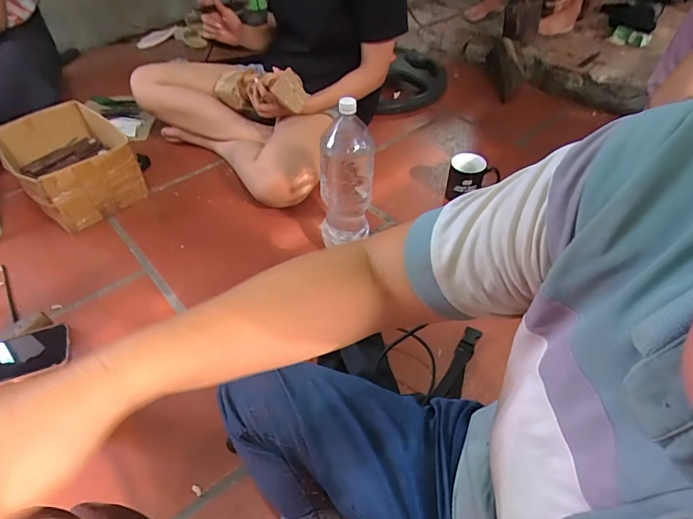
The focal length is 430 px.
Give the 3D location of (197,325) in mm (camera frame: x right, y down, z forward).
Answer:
(-94, 42, 263)

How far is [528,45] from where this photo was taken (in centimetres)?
147.0

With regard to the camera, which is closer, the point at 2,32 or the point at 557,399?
the point at 557,399

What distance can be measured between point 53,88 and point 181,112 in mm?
376

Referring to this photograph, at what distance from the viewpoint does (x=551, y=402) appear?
255 millimetres

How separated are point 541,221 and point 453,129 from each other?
1142mm

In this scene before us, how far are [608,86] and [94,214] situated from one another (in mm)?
1465

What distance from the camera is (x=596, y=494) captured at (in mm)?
220

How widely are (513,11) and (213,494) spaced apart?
5.350 feet

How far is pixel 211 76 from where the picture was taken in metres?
1.206

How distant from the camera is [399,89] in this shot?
4.722 feet

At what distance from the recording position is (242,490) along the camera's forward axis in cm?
60.9

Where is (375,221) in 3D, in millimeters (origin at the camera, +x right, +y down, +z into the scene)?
(67, -88, 1043)

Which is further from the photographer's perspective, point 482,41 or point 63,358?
point 482,41

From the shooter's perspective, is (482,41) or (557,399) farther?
(482,41)

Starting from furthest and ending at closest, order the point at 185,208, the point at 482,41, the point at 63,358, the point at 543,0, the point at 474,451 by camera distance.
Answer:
the point at 482,41, the point at 543,0, the point at 185,208, the point at 63,358, the point at 474,451

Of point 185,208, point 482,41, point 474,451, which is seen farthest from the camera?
point 482,41

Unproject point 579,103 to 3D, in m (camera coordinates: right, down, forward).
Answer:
(0.702, -0.470, 1.380)

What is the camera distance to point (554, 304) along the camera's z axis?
0.824ft

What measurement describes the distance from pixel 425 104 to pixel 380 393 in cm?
111.1

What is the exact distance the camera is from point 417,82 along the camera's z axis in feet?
4.801

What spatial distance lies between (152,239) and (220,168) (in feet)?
1.065

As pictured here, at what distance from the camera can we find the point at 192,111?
1181 mm
